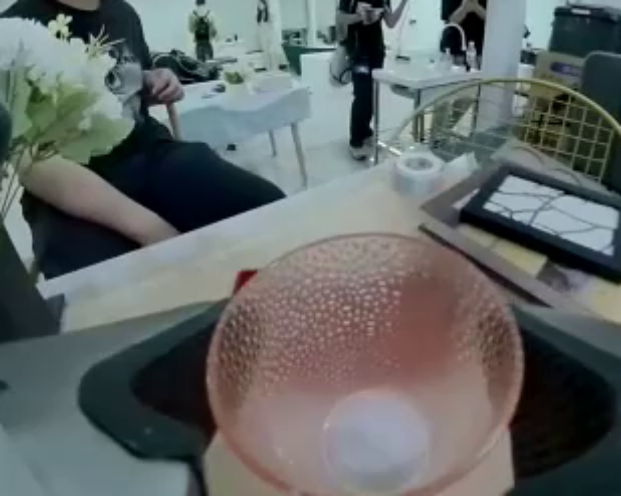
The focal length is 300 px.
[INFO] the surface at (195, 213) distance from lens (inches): 24.6
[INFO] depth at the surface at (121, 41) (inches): 21.8
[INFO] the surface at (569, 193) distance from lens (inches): 9.3
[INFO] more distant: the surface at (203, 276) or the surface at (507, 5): surface at (507, 5)
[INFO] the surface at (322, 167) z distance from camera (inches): 89.9
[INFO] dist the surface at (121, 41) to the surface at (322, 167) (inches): 71.8
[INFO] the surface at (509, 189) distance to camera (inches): 10.3
